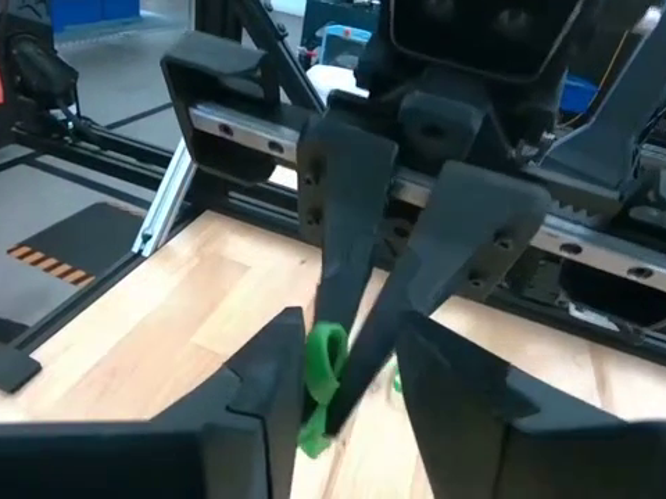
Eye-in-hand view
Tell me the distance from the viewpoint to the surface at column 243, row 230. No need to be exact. about 19 inches
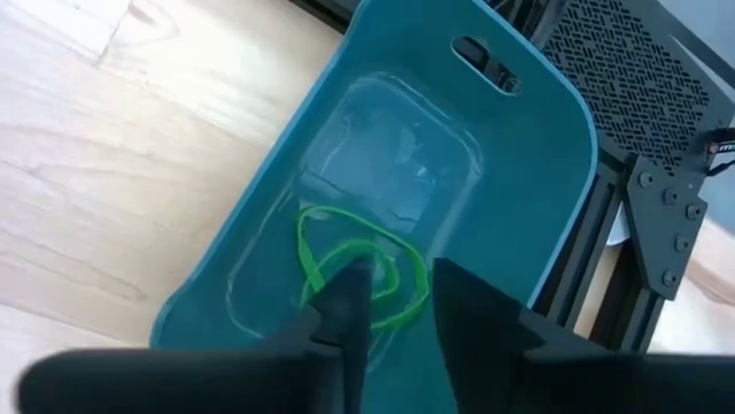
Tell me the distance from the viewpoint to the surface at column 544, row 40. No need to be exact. about 6 inches
